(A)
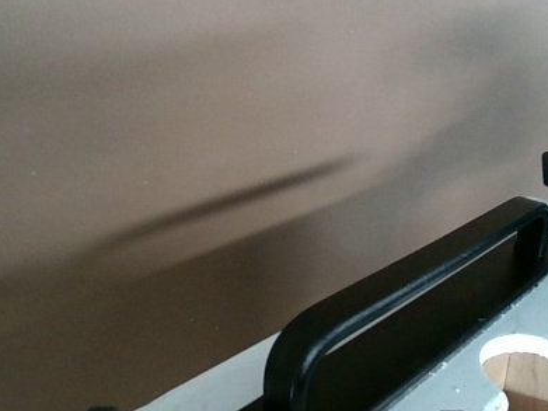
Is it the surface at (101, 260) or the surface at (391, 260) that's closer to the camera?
Pretty sure it's the surface at (101, 260).
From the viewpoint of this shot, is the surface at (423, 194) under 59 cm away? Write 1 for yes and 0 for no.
1
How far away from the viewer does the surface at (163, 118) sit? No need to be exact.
Somewhere near 27 cm.
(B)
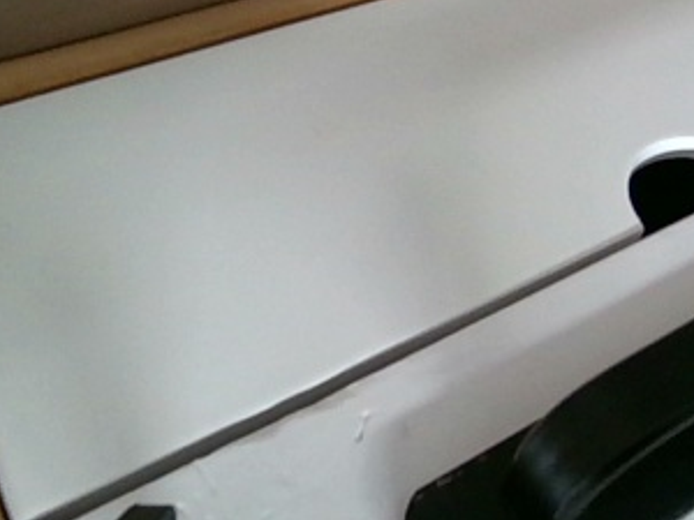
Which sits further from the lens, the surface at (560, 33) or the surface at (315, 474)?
The surface at (560, 33) is deeper.
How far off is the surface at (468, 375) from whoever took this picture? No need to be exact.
Around 19 cm.
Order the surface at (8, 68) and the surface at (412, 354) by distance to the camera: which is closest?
The surface at (412, 354) is nearer the lens.
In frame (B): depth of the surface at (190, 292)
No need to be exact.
I'd estimate 20 cm.
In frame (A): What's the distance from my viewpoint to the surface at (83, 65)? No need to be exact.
It's roughly 24 cm from the lens.
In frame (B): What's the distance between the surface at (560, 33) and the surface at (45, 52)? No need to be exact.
Straight line: 14 cm.
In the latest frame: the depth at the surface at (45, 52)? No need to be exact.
It's about 23 cm away.
